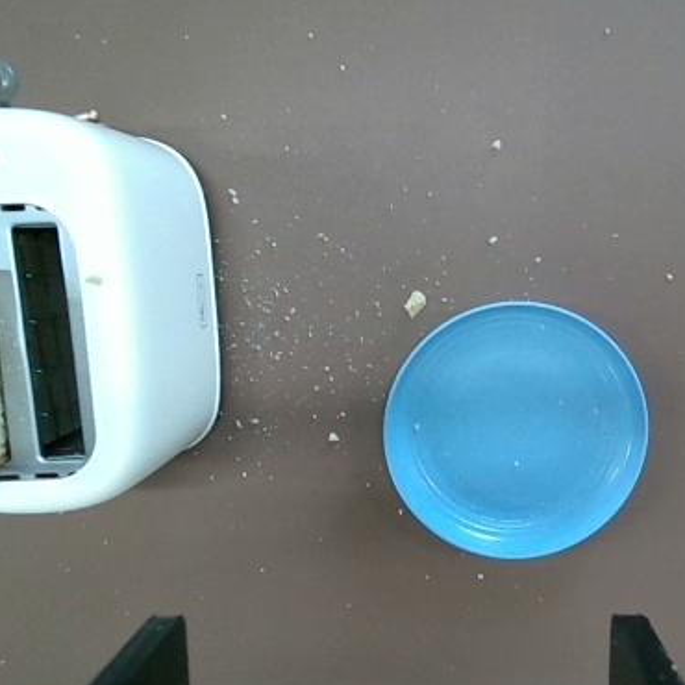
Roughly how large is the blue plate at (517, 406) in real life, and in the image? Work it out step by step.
Real size ≈ 19.7 cm
Opposite edges: (384, 430), (647, 430)
Apparent size = 647 - 384 = 263 px
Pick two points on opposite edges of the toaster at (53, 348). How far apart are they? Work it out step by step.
Real size ≈ 21.5 cm
Opposite edges: (33, 109), (67, 509)
Apparent size = √((67 - 33)² + (509 - 109)²) = 401 px
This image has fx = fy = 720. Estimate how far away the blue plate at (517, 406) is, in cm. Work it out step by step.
Distance from the camera = focal length · real size / apparent size = 720 · 19.7 / 263 = 53.9 cm
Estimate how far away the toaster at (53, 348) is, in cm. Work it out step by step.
Distance from the camera = focal length · real size / apparent size = 720 · 21.5 / 401 = 38.6 cm
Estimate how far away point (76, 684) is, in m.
0.588
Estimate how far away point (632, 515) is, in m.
0.572
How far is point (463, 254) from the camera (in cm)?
53.9
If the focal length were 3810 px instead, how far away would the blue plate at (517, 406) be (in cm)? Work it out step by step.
Distance from the camera = focal length · real size / apparent size = 3810 · 19.7 / 263 = 285.4 cm
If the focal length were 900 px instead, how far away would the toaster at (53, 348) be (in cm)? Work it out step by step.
Distance from the camera = focal length · real size / apparent size = 900 · 21.5 / 401 = 48.3 cm
